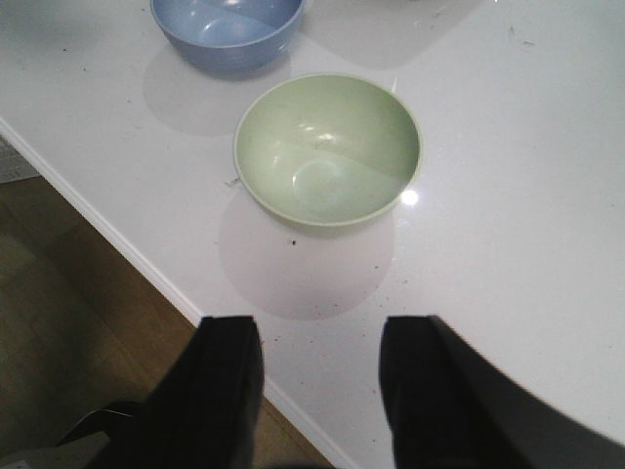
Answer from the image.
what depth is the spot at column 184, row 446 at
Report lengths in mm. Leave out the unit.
75
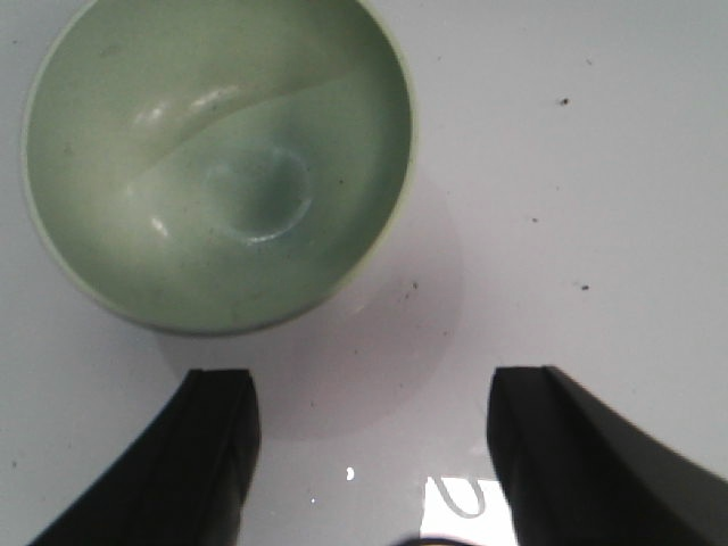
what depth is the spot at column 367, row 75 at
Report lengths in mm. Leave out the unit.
218
